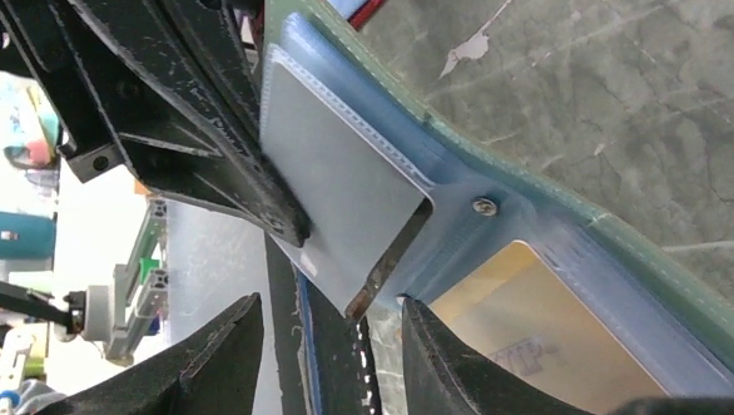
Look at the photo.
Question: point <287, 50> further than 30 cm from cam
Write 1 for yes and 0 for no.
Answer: 0

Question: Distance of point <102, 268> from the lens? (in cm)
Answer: 242.6 cm.

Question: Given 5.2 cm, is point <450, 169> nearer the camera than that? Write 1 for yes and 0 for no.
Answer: 0

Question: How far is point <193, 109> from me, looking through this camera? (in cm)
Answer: 16.2 cm.

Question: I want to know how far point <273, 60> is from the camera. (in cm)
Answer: 13.6 cm.

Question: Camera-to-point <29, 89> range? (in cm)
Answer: 290.5 cm.

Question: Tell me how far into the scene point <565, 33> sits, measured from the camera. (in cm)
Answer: 20.8 cm.

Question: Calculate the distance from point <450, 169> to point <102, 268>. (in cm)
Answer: 262.9 cm.

